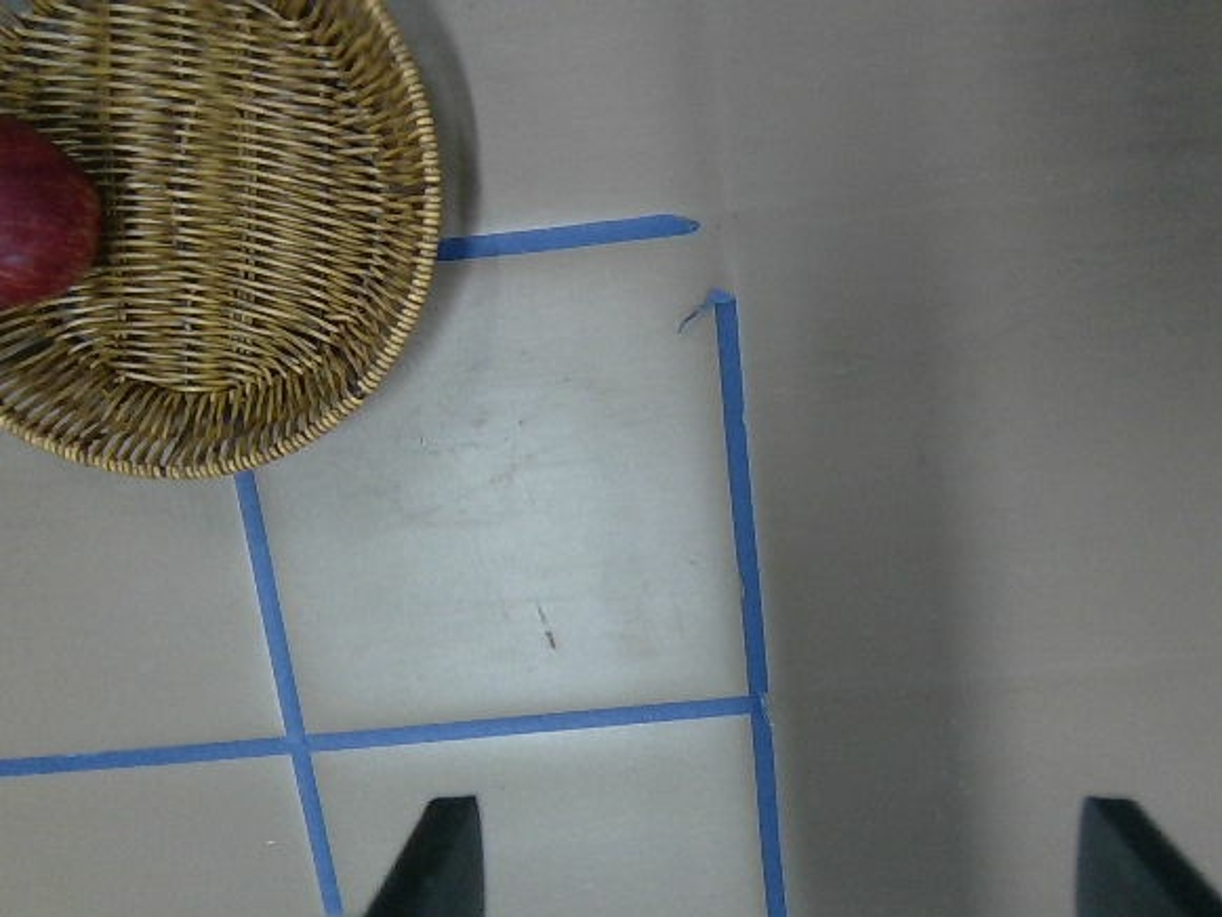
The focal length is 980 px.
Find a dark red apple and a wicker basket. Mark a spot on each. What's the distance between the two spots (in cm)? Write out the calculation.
Dark red apple: pixel (49, 198), depth ≈ 39.3 cm
Wicker basket: pixel (249, 135), depth ≈ 43.0 cm
Gap in the image plane ≈ 7.5 cm
Depth gap = 43.0 − 39.3 = 3.7 cm
Total distance = √(gap in the image plane² + depth gap²) = √(7.5² + 3.7²) = 8.4 cm
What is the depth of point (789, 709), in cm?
50.7
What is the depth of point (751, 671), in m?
0.50
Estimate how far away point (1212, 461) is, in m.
0.47
